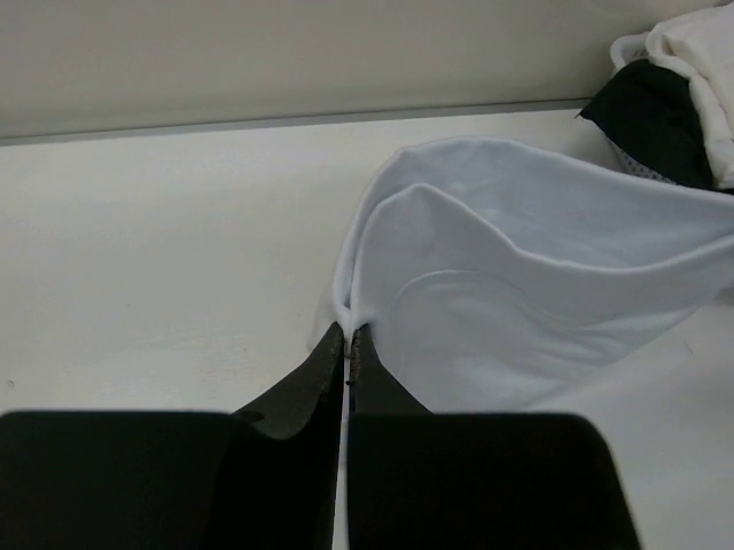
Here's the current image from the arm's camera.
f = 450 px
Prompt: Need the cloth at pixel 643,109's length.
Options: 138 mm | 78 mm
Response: 138 mm

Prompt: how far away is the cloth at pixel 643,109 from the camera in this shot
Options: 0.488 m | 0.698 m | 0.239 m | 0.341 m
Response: 0.488 m

